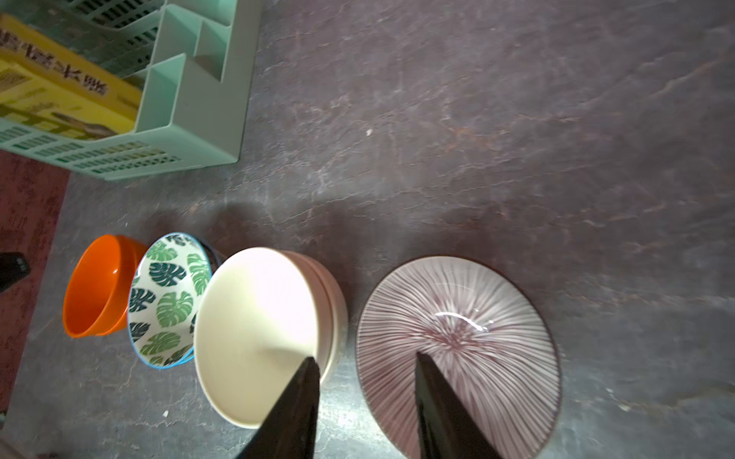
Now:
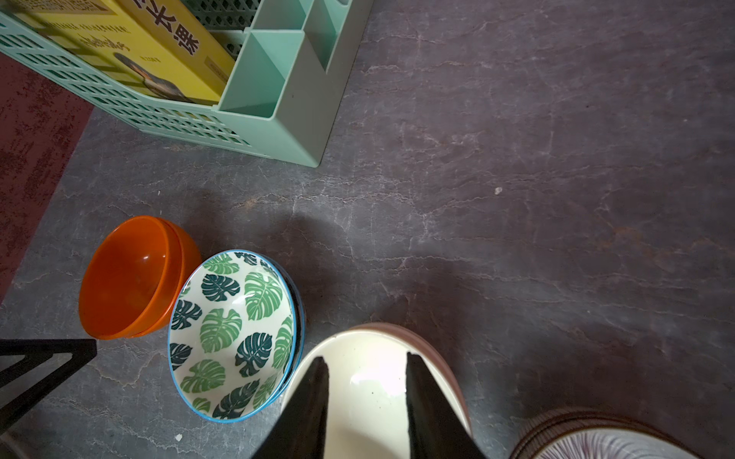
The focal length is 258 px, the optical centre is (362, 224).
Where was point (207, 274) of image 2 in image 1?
[151, 263]
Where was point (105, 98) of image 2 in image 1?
[64, 156]
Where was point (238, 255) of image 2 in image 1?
[169, 239]
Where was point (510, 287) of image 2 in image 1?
[387, 204]
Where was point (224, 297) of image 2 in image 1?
[174, 282]
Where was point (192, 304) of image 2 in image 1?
[145, 290]
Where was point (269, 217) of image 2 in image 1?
[208, 214]
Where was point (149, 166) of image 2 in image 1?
[116, 206]
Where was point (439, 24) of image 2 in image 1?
[310, 18]
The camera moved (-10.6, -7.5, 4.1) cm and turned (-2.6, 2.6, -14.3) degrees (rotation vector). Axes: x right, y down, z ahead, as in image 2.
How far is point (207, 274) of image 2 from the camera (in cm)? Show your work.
Same point in image 1: (151, 263)
Lens distortion: small
With the camera's turn undone = (151, 263) rotated by (2.6, -2.6, 14.3) degrees = (129, 196)
Disparity in x = 129 - 207 = -78 px
Pixels from centre = 129 - 362 = -233 px
Depth = (focal length * move right - pixels from centre * move ahead) / disparity = (258 * (-10.6) - (-233) * 4.1) / (-78) = (-2734.8 - (-955.3)) / (-78) = -1779.5 / (-78) = 22.8 cm
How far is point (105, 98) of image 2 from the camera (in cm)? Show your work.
Same point in image 1: (64, 156)
Lens distortion: small, but non-square pixels can throw off triangulation
Depth ≈ 31.6 cm
